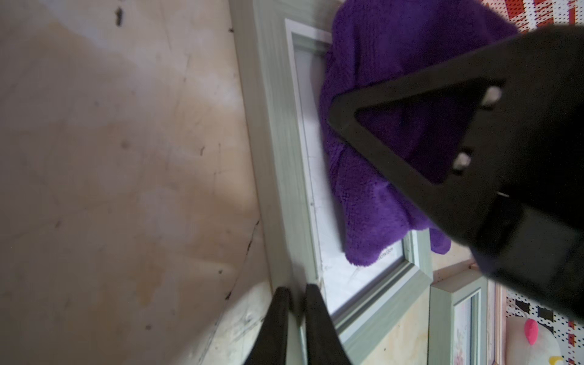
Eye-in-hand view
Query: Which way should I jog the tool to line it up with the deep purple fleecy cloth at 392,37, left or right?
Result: Right.
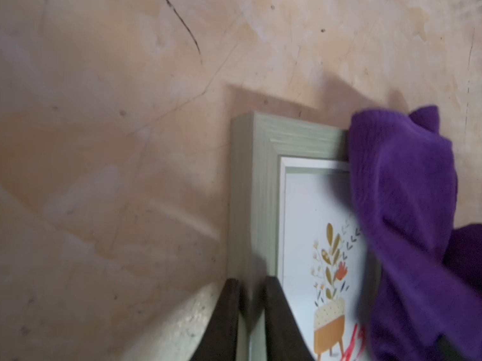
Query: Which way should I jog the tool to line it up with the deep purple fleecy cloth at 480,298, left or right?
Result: Right.
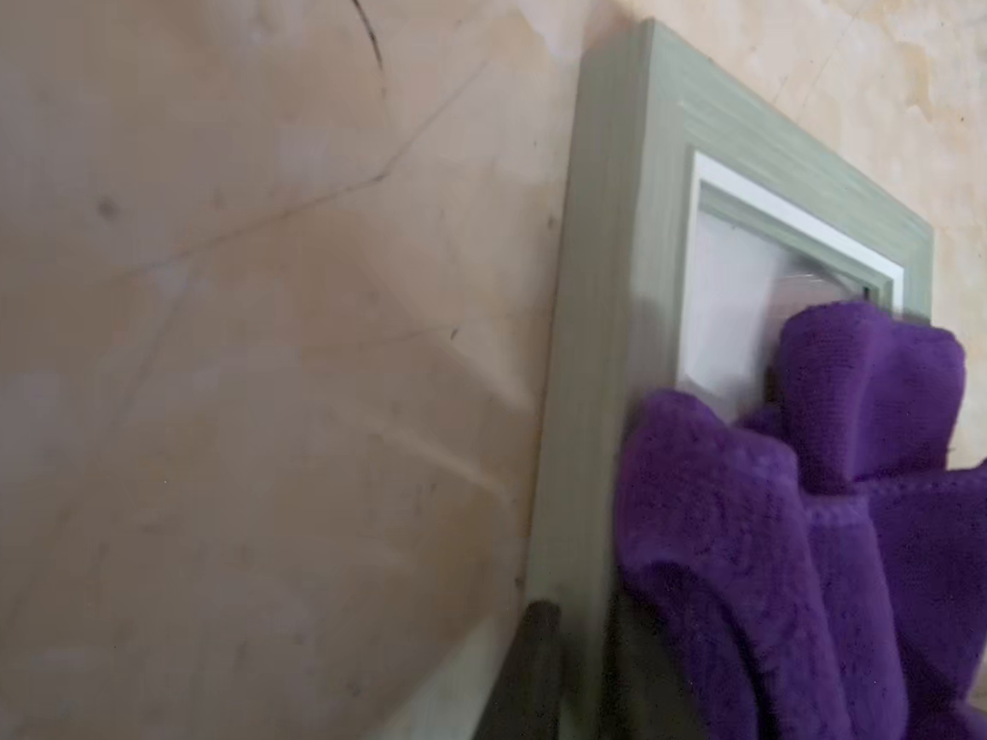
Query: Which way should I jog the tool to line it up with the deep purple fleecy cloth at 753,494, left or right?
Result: Right.
